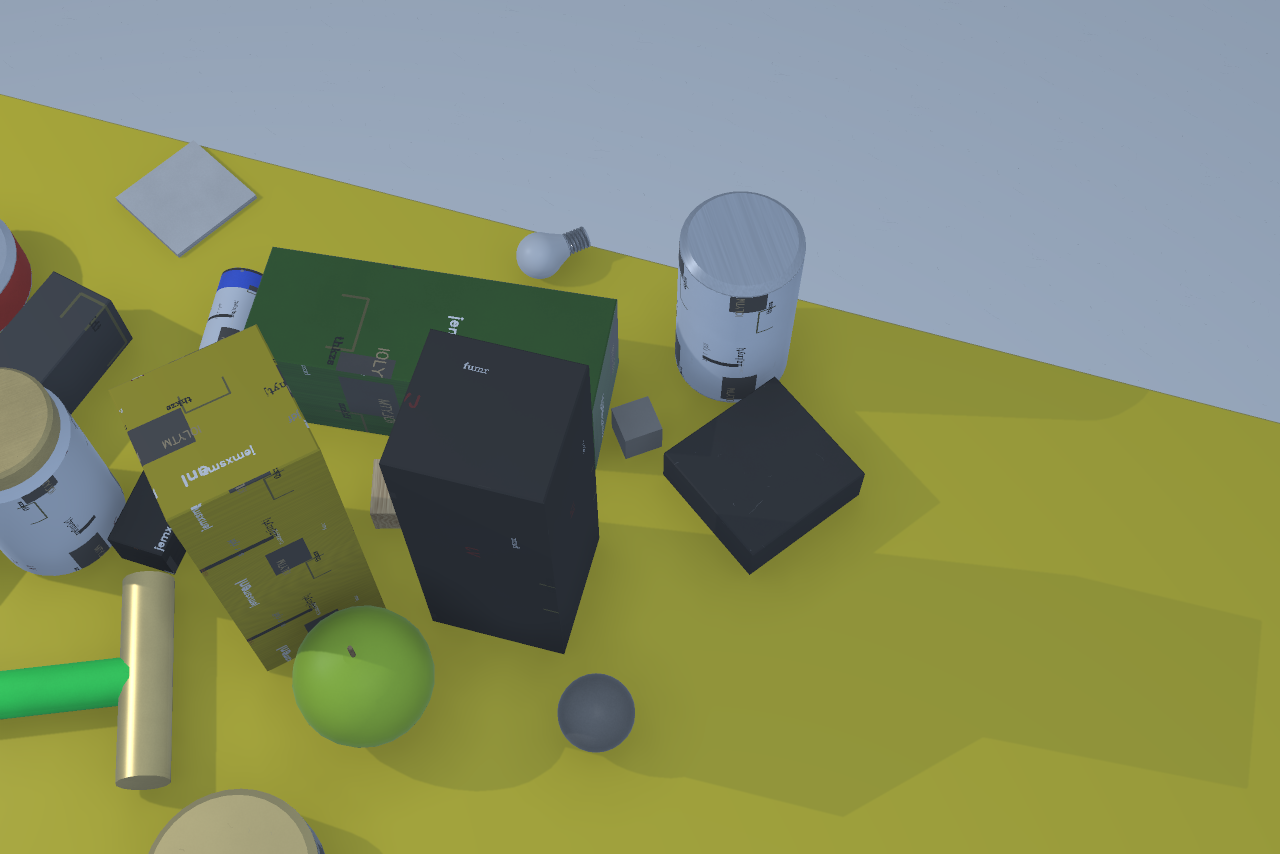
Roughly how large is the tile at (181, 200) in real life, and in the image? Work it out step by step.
Physical size: about 6.1 cm
Edge pixels: (147, 227), (224, 168)
Apparent size = sqrt((224 - 147)^2 + (227 - 168)^2) = 97 px
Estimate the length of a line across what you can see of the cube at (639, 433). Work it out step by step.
Physical size: about 2.9 cm
Edge pixels: (629, 403), (645, 451)
Apparent size = sqrt((645 - 629)^2 + (451 - 403)^2) = 51 px
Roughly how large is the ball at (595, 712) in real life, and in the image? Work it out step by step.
Physical size: about 3.9 cm
Edge pixels: (568, 740), (623, 685)
Apparent size = sqrt((623 - 568)^2 + (740 - 685)^2) = 78 px
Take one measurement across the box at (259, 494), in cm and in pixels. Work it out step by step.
Physical size: about 6.9 cm
Edge pixels: (177, 535), (325, 462)
Apparent size = sqrt((325 - 177)^2 + (535 - 462)^2) = 165 px
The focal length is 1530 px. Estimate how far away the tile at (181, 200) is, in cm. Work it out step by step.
Depth = focal length * physical size / apparent size = 1530 * 6.1 / 97 = 96.2 cm
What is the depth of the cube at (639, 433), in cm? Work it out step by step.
Depth = focal length * physical size / apparent size = 1530 * 2.9 / 51 = 87.0 cm
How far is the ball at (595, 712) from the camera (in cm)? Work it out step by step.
Depth = focal length * physical size / apparent size = 1530 * 3.9 / 78 = 76.5 cm
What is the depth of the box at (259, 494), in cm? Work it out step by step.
Depth = focal length * physical size / apparent size = 1530 * 6.9 / 165 = 64.0 cm
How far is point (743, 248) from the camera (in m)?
0.793
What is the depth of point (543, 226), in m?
2.080
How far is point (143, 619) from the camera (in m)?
0.801
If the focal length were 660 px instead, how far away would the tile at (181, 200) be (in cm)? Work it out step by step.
Depth = focal length * physical size / apparent size = 660 * 6.1 / 97 = 41.5 cm
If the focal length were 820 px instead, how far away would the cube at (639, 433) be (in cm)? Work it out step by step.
Depth = focal length * physical size / apparent size = 820 * 2.9 / 51 = 46.6 cm
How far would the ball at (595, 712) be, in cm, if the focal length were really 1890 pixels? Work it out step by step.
Depth = focal length * physical size / apparent size = 1890 * 3.9 / 78 = 94.5 cm
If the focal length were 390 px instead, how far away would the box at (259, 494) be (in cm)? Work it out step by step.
Depth = focal length * physical size / apparent size = 390 * 6.9 / 165 = 16.3 cm
